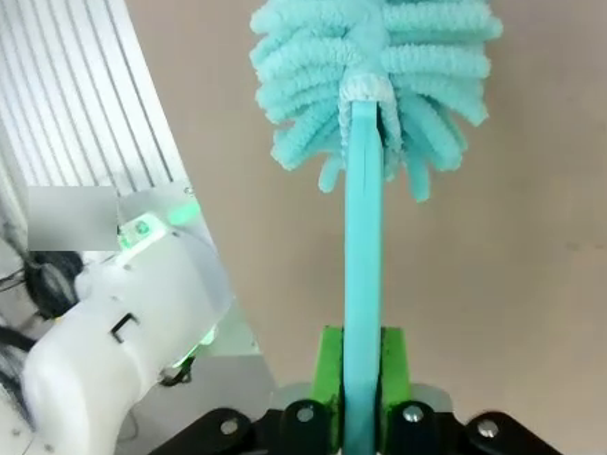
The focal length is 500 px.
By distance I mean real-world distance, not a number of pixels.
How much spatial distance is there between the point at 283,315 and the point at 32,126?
1.308 feet

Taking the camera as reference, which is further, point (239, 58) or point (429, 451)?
point (239, 58)

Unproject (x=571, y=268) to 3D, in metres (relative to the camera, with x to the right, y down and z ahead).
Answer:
(0.172, 0.027, 0.292)

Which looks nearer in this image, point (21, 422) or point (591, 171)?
point (591, 171)

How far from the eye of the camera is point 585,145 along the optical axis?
0.258 metres

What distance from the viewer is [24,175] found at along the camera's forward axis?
589mm

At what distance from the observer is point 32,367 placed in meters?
0.370

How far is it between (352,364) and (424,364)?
278mm

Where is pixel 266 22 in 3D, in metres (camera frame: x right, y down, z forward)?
(-0.010, -0.055, 0.127)

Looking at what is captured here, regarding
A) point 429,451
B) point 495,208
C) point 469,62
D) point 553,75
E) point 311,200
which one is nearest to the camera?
point 429,451

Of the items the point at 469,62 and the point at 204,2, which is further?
the point at 204,2

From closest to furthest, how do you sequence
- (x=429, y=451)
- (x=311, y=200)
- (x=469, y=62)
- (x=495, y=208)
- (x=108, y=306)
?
(x=429, y=451) → (x=469, y=62) → (x=495, y=208) → (x=311, y=200) → (x=108, y=306)

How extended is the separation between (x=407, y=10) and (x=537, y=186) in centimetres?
20.4

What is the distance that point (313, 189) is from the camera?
0.346 meters

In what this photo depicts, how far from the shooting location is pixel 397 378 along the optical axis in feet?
0.376

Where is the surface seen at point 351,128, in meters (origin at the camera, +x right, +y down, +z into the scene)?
(0.011, -0.023, 0.118)

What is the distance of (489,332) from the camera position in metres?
0.337

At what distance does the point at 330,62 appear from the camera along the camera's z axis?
11.9 cm

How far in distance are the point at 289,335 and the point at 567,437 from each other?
250 millimetres

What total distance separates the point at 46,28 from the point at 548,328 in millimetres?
572

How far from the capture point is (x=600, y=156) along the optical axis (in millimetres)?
256

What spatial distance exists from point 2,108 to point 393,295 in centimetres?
54.0

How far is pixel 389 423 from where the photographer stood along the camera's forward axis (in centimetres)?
9.8
